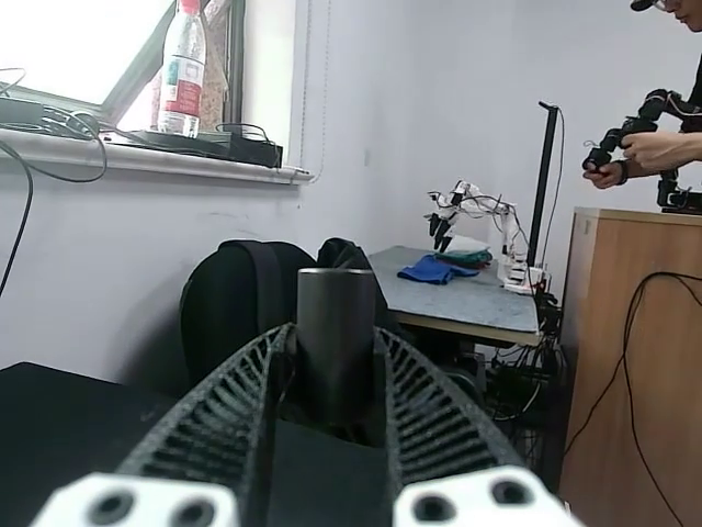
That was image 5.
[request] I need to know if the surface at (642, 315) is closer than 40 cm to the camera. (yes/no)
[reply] No.
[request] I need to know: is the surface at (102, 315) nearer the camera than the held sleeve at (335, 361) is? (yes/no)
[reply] No.
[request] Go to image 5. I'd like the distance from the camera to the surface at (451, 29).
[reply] Close to 182.6 cm.
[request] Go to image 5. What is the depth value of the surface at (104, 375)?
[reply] It's roughly 77.0 cm from the lens.
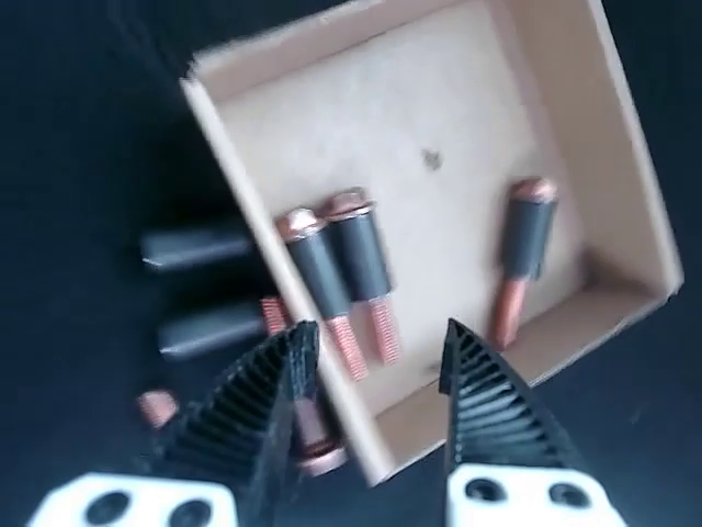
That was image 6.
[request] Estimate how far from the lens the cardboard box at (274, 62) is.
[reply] Somewhere near 19.9 cm.
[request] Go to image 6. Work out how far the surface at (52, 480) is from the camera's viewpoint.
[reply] It's roughly 20.3 cm from the lens.
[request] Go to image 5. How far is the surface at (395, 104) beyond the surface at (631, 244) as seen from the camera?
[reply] The gap is 95.5 cm.
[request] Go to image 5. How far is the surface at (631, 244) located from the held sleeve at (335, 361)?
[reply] Straight line: 96.3 cm.
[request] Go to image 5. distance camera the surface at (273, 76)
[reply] 117.5 cm or so.
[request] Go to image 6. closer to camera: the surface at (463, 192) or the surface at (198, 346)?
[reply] The surface at (198, 346) is nearer.
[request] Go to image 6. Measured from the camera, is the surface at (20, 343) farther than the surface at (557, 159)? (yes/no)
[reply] No.
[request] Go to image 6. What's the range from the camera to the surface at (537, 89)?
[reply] It's about 25.7 cm away.
